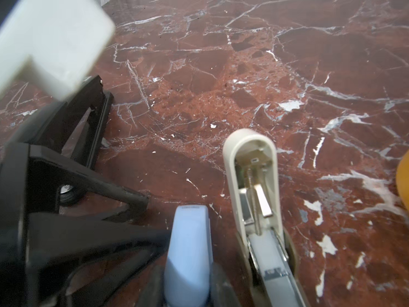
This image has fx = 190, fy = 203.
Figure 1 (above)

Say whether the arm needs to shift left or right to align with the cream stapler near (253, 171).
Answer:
Right.
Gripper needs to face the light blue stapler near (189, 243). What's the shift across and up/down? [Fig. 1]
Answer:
Right by 0.4 cm, up by 0.7 cm.
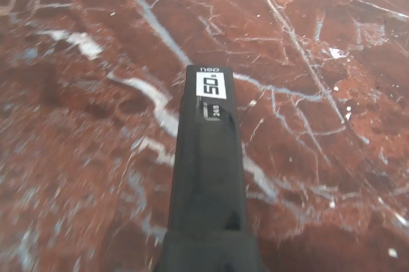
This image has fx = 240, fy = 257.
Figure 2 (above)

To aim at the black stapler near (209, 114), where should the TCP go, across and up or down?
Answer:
Right by 0.2 cm, up by 4.7 cm.
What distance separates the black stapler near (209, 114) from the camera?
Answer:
9.7 cm.
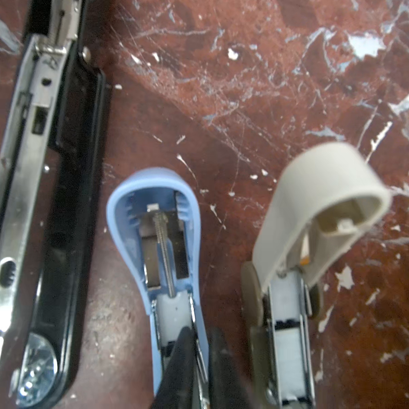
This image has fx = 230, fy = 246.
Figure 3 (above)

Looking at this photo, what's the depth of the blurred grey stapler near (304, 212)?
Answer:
5.5 cm.
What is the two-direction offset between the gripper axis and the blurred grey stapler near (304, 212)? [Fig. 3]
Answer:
Right by 2.6 cm, up by 6.2 cm.
